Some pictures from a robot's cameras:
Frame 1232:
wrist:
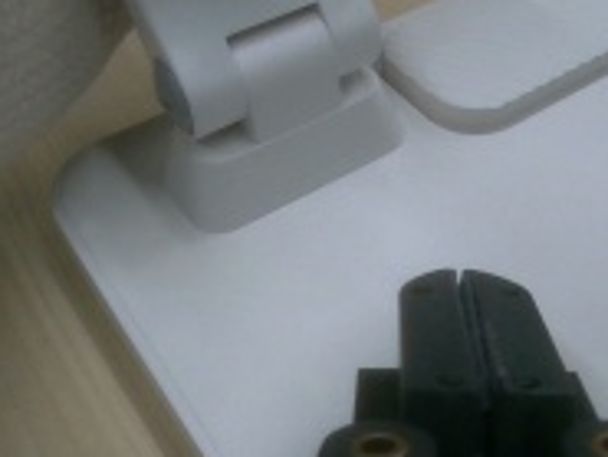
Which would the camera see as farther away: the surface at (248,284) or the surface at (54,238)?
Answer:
I'd go with the surface at (54,238).
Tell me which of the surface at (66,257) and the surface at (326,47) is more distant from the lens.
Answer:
The surface at (66,257) is farther.
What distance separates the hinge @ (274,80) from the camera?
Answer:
It's 12.6 centimetres away.
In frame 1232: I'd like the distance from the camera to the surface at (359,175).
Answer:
It's roughly 14.3 centimetres from the lens.
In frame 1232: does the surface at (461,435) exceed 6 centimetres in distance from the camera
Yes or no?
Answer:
Yes.
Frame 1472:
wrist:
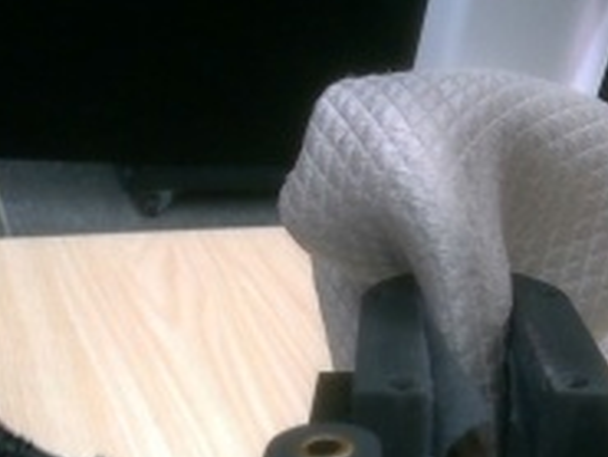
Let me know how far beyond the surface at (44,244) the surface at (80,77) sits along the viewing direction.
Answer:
by 67.7 centimetres
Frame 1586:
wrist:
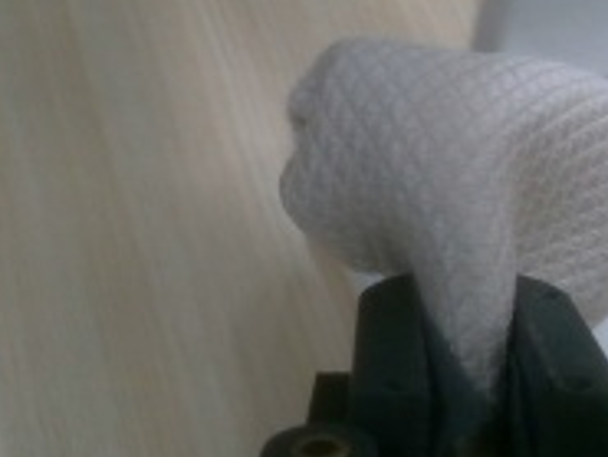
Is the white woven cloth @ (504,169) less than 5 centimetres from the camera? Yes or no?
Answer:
No.
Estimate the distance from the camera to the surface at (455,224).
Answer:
The depth is 8.5 centimetres.
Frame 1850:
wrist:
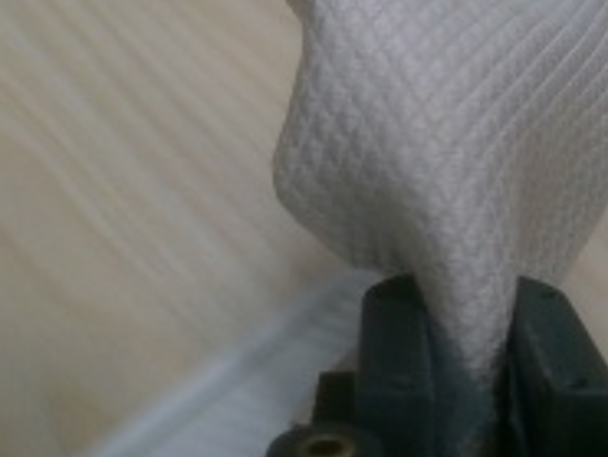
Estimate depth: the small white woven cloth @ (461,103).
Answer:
The depth is 8.6 centimetres.
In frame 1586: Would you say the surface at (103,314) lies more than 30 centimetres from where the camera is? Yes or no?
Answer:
No.
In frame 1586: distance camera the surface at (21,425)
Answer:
Roughly 14.0 centimetres from the viewpoint.
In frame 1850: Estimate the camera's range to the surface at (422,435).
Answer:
About 7.1 centimetres from the camera.
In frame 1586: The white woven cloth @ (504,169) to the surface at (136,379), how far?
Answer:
Straight line: 9.0 centimetres.
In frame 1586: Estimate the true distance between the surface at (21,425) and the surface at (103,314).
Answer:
Approximately 2.6 centimetres.
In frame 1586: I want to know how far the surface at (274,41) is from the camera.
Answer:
It's 18.6 centimetres away.
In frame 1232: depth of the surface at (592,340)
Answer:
The camera is 11.4 centimetres from the surface at (592,340).
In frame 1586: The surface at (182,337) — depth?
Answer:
The camera is 15.0 centimetres from the surface at (182,337).
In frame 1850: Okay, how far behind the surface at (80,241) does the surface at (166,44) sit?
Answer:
Close to 3.1 centimetres.
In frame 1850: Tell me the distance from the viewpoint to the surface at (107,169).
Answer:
Its depth is about 18.9 centimetres.
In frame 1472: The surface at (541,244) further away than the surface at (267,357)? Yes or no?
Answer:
No.
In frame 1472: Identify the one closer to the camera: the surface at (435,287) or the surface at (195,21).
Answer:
The surface at (435,287) is closer.
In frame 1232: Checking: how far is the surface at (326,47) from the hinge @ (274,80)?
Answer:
They're about 1.1 centimetres apart.
